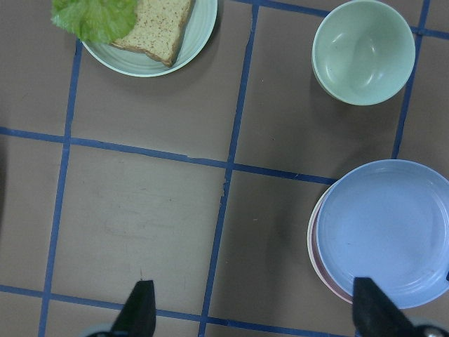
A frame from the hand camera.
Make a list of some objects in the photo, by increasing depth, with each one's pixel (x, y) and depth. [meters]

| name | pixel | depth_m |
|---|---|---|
| green lettuce leaf | [104, 21] | 0.433 |
| bread slice | [158, 29] | 0.447 |
| pale green plate | [200, 24] | 0.459 |
| light green bowl | [363, 51] | 0.467 |
| pink plate | [316, 262] | 0.473 |
| light blue plate | [386, 222] | 0.490 |

